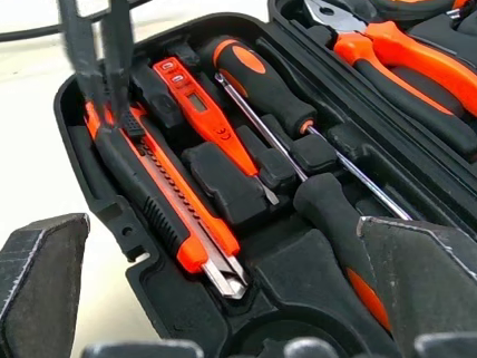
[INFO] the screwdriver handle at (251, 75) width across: 0.023 m.
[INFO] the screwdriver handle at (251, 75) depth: 0.253 m.
